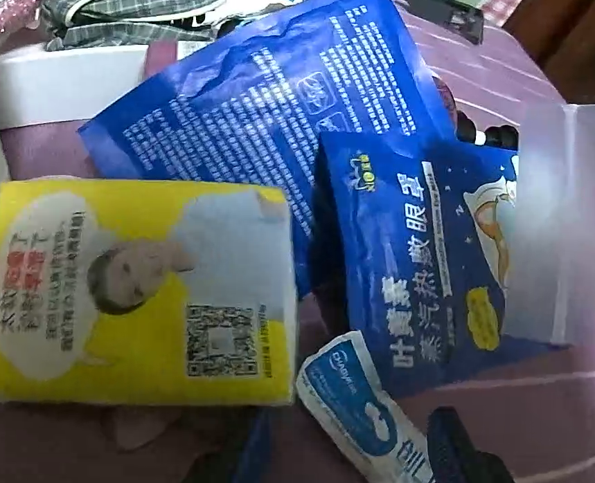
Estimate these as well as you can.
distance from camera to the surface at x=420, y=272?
0.150 meters
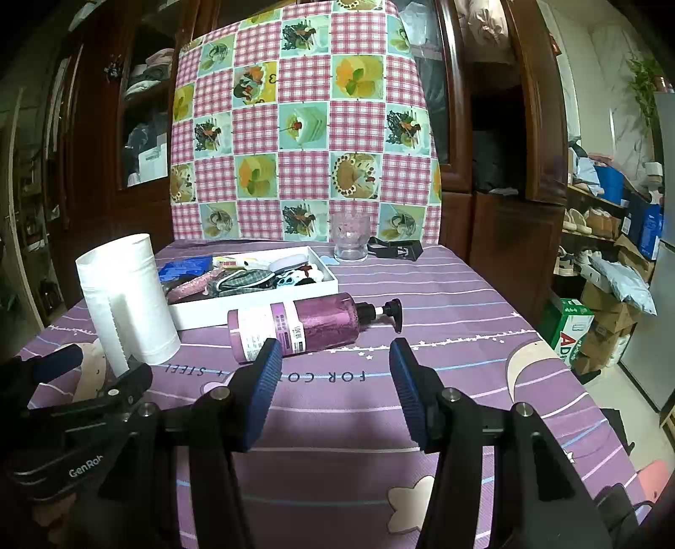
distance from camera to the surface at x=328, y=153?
0.556 meters
